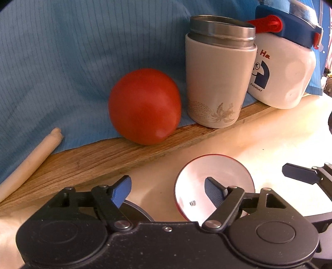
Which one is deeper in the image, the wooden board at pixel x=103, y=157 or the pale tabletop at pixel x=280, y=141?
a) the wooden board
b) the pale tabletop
b
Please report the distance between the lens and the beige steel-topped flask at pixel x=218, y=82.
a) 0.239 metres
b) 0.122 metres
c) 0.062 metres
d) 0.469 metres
b
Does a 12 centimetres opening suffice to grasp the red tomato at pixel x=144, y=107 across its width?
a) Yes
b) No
a
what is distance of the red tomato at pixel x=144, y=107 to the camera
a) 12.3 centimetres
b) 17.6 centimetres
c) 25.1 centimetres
a
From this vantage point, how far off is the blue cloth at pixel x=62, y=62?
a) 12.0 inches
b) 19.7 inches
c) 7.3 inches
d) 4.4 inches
d
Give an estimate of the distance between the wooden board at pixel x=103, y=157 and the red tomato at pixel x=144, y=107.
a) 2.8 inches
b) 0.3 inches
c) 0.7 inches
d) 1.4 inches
a
